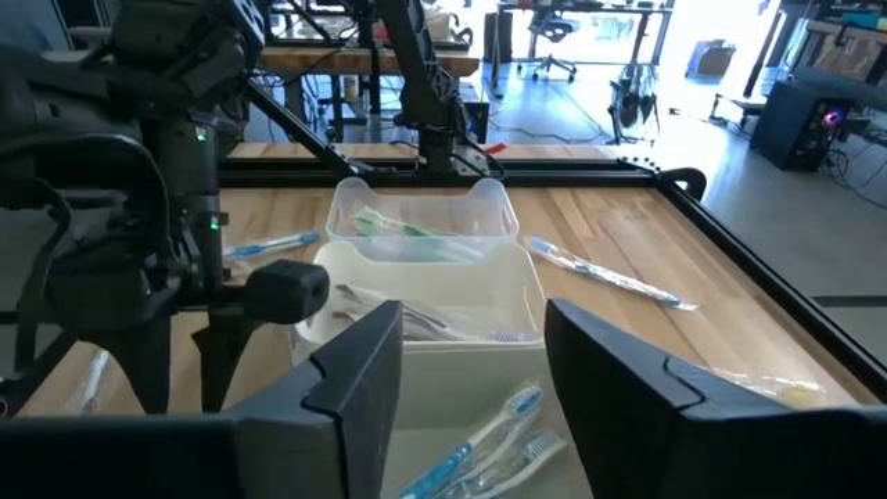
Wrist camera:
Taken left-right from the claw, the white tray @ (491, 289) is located 3.9 centimetres right.
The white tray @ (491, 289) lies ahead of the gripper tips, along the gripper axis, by 31.6 centimetres.
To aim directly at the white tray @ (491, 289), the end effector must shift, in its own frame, down.
